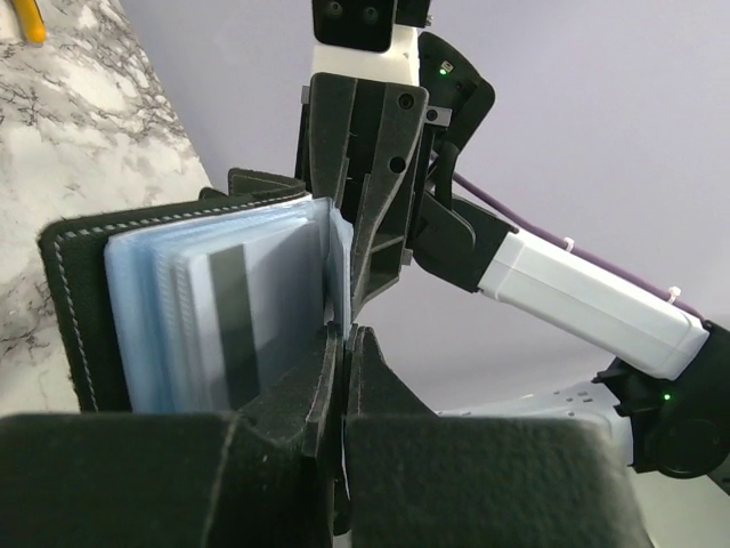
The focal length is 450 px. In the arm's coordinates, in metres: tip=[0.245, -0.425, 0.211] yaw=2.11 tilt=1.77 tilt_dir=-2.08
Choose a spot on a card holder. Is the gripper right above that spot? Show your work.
Card holder: at (74, 256)
Spot straight below the gripper: left of the picture
Gap right in the picture ≈ -0.057 m (measured parallel to the ground, though from here the point appears right of the landing spot)
Gap up in the picture ≈ -0.047 m
Picture right, in the arm's axes = (cos(yaw), sin(yaw)) = (cos(2.11), sin(2.11)) = (-0.513, 0.858)
Picture up, in the arm's axes = (-sin(yaw), cos(yaw)) = (-0.858, -0.513)
Move = gap right * picture right + gap up * picture up = -0.057 * (-0.513, 0.858) + (-0.047) * (-0.858, -0.513) = (0.070, -0.025) m
Target = tip + move = (0.245, -0.425) + (0.070, -0.025) = (0.315, -0.450) m
Length of the move = sqrt(0.070^2 + (-0.025)^2) = 0.074 m
Lined up (within 0.02 m)? 0.074 >= 0.02, so no
